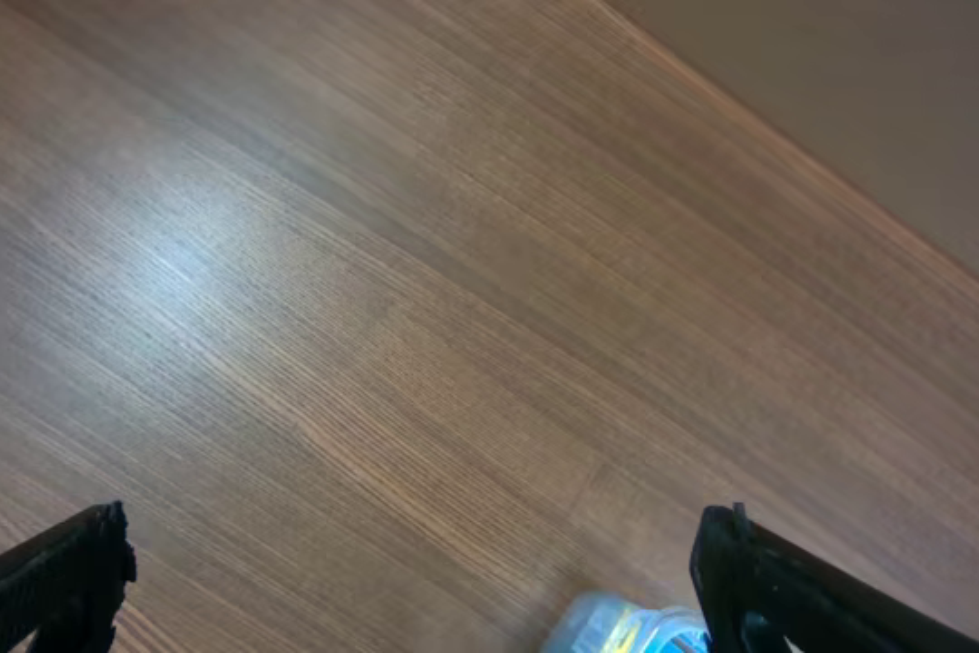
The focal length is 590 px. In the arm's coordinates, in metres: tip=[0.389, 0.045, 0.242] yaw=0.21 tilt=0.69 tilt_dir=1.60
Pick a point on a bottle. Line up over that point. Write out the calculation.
Bottle: pixel (591, 623)
Spot straight below the gripper: (349, 479)
Error right in the image ≈ 0.146 m
Error up in the image ≈ -0.083 m
Image right, in the arm's axes = (cos(yaw), sin(yaw)) = (cos(0.21), sin(0.21)) = (0.978, 0.208)
Image up, in the arm's axes = (-sin(yaw), cos(yaw)) = (-0.208, 0.978)
Move = error right × image right + error up × image up = 0.146 × (0.978, 0.208) + (-0.083) × (-0.208, 0.978) = (0.160, -0.051) m
New position = tip + move = (0.389, 0.045) + (0.160, -0.051) = (0.549, -0.006) m
Distance to move = √(0.160² + (-0.051)²) = 0.168 m
Already lined up (within 0.02 m)? 0.168 ≥ 0.02, so no
